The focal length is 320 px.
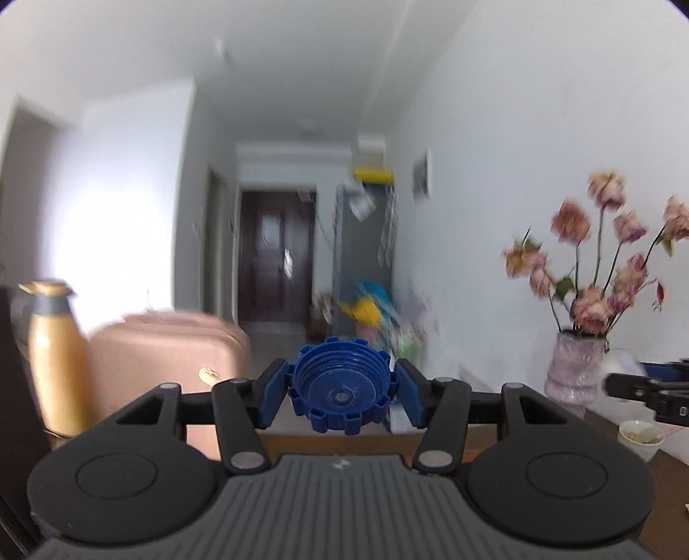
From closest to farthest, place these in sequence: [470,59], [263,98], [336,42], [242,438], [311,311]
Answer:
[242,438] → [470,59] → [336,42] → [263,98] → [311,311]

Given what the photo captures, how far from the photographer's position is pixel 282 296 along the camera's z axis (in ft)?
15.46

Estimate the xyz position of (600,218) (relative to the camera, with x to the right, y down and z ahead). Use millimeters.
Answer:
(717, -194, 669)

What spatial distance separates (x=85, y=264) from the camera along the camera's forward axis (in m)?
2.28

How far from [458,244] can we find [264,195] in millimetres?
3594

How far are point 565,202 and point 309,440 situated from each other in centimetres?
64.1

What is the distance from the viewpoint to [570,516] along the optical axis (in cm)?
3.4

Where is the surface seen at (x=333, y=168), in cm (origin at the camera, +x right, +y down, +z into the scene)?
(-14.4, -177.7, 458.7)

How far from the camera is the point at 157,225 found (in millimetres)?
2360

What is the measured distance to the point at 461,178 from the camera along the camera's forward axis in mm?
1614

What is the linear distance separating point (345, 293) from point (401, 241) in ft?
2.35

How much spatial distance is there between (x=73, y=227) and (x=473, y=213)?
3.33 metres

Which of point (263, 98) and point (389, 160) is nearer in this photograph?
point (263, 98)

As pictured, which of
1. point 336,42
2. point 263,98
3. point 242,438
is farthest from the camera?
point 263,98

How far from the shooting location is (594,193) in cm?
41.2

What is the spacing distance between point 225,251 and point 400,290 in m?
2.52

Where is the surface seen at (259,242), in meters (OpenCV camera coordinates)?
(-1.242, -0.670, 4.619)

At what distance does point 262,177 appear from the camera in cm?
451.9

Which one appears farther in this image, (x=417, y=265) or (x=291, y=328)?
(x=291, y=328)

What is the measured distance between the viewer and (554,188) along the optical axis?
2.855ft

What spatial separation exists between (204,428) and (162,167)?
2615 millimetres

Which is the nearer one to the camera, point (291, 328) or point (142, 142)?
point (142, 142)

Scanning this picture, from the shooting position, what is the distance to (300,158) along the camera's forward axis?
435.4 centimetres
